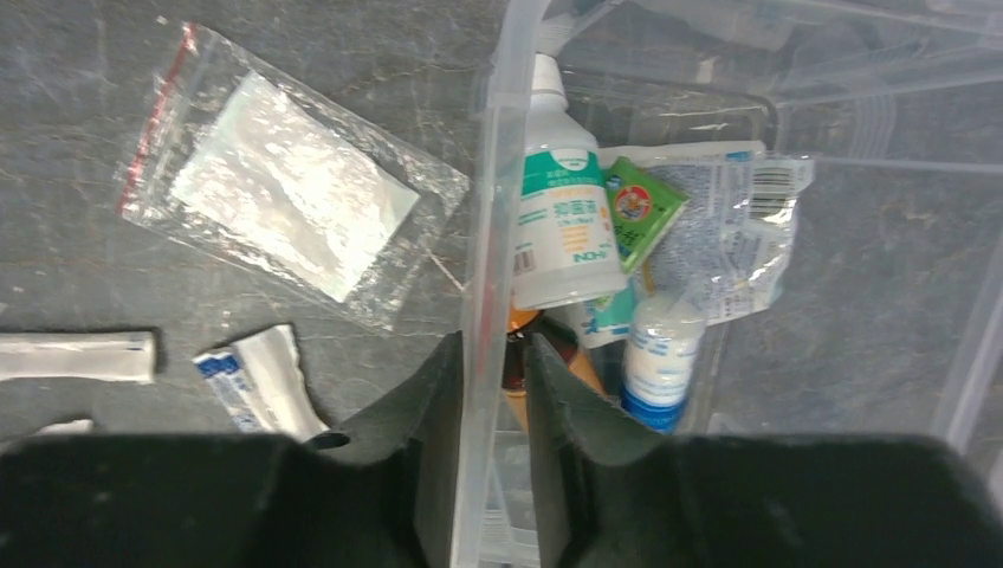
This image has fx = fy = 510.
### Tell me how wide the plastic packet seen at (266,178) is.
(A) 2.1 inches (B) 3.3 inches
(B)

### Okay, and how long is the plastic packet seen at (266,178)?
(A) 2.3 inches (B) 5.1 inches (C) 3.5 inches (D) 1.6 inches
(B)

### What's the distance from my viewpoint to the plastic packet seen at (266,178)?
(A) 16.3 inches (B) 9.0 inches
(B)

